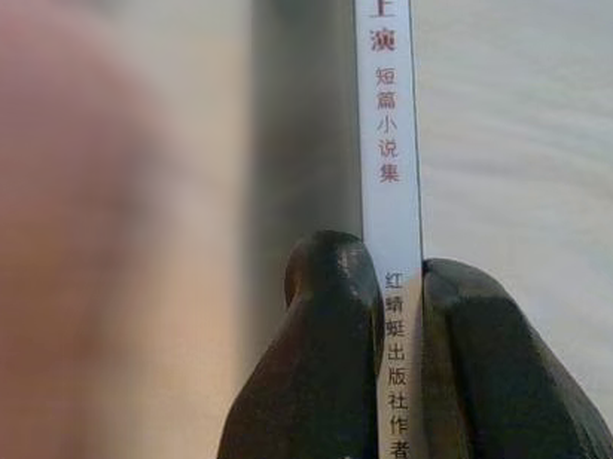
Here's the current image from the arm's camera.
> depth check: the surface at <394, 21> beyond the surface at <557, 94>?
no
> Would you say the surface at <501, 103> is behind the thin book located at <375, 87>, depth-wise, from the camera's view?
yes
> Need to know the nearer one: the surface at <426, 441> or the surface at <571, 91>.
the surface at <426, 441>
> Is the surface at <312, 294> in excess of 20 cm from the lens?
no
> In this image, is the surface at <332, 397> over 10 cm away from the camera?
no
